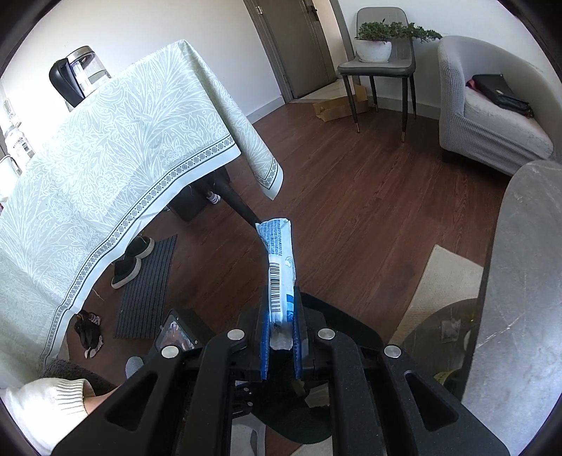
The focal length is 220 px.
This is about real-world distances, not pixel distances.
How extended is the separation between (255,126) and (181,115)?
1.592 meters

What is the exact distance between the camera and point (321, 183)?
0.964 meters

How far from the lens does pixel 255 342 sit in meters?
0.078

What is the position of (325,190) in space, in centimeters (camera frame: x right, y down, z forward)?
(20.1, -20.5, 92.7)

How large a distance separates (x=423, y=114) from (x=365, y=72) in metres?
0.633

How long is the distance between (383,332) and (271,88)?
215.6 centimetres

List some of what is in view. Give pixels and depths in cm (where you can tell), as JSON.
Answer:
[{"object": "mat", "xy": [148, 288], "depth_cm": 91.0}, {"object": "pale green cloth", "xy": [105, 168], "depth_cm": 27.3}, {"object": "grey chair", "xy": [379, 67], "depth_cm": 74.2}, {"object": "armchair", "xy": [488, 105]}]

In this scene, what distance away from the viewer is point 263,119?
179.9 centimetres

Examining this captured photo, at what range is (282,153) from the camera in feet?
4.114

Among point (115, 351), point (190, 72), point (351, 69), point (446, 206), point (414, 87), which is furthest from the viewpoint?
point (414, 87)

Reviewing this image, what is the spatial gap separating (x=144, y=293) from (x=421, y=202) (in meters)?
1.322

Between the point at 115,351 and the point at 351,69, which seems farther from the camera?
the point at 351,69

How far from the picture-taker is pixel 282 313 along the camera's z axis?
0.336 ft

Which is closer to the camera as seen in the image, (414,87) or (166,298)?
(166,298)

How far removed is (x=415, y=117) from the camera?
1108 millimetres

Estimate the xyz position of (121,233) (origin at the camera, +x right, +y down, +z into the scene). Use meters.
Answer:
(-0.307, -0.007, 0.334)

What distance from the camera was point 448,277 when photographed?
1.701 feet

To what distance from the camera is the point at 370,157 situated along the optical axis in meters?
0.978
